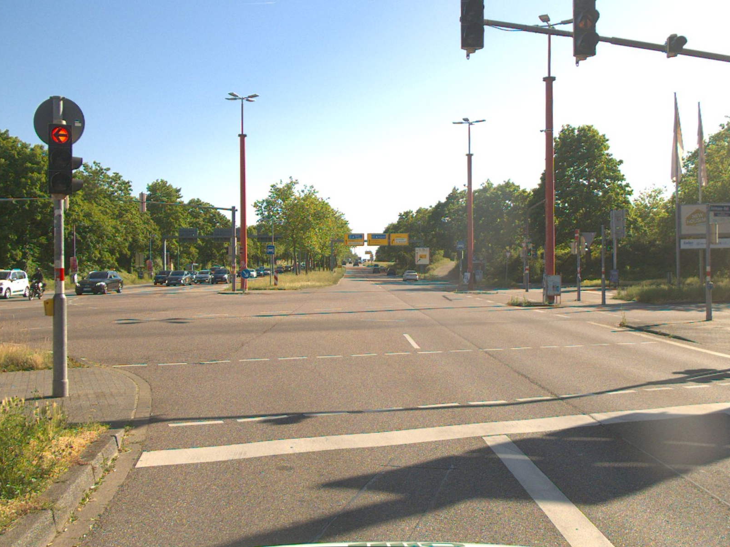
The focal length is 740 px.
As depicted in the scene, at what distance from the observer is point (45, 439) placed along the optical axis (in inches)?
204

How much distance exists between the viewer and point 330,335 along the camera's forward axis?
1712 cm

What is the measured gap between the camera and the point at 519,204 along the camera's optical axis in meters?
74.9

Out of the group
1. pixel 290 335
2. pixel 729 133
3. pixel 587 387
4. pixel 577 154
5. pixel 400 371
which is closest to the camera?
pixel 587 387

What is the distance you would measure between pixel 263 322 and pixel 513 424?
1453cm

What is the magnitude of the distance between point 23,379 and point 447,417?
21.0 feet

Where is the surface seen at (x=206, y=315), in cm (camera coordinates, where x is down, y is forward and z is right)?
(130, 2412, -517)

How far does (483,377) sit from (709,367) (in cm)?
413

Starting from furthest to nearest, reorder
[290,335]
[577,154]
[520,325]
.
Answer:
[577,154] > [520,325] > [290,335]

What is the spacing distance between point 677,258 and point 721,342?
58.9 meters

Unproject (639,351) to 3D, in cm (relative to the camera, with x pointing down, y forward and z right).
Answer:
(146, 1436, 536)

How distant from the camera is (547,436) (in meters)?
6.92

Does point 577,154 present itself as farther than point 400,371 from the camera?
Yes

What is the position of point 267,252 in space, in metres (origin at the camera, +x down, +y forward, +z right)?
(-1.44, 52.02, -6.87)

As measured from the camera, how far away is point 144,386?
995 centimetres

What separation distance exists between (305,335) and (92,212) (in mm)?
66902

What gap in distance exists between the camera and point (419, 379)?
10.6 metres

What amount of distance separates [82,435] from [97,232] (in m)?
75.6

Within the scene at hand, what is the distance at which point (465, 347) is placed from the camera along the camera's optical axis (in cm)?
1482

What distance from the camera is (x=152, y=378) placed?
34.8ft

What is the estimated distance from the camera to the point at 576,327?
66.3 feet

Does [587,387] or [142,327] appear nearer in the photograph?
[587,387]

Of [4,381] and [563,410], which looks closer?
[563,410]
